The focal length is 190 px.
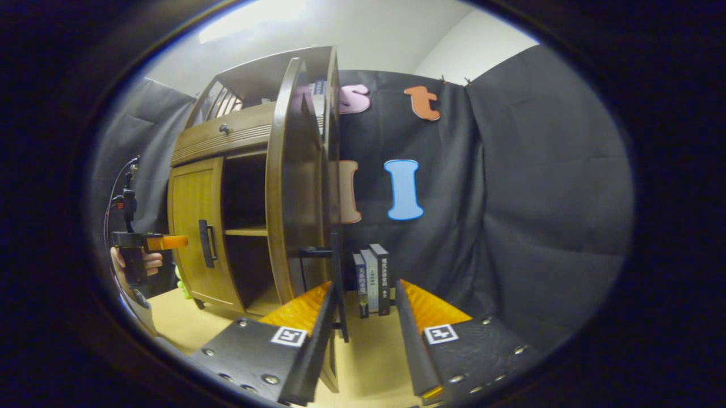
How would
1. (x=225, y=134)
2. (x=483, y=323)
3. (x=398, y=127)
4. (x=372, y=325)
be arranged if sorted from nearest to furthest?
(x=483, y=323) < (x=225, y=134) < (x=372, y=325) < (x=398, y=127)

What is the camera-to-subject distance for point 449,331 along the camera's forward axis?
0.202ft

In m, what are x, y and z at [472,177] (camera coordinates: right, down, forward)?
(0.534, -0.172, 0.772)

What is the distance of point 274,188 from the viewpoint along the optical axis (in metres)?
0.10

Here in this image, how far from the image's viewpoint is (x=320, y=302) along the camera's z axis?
105 mm

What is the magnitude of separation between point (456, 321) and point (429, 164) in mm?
785

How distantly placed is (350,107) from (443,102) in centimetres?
51.3

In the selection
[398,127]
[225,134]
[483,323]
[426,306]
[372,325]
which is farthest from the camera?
[398,127]

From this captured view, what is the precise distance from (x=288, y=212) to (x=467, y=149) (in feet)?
2.93

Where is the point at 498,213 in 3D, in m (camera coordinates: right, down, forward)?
(0.638, 0.030, 0.693)

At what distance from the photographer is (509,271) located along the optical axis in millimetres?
589

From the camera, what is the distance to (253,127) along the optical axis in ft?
1.14

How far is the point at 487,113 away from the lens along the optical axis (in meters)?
0.67

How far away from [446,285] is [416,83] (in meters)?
1.25

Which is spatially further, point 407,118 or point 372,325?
point 407,118

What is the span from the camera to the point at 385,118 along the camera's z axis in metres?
0.75

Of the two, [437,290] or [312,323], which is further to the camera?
[437,290]

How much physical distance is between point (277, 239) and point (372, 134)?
2.515ft

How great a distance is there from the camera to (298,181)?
148 millimetres

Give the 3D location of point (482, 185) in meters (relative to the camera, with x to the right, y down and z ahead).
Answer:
(0.598, -0.130, 0.766)

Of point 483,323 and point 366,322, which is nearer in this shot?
point 483,323

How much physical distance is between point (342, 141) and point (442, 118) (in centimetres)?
53.5

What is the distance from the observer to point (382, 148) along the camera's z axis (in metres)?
0.75
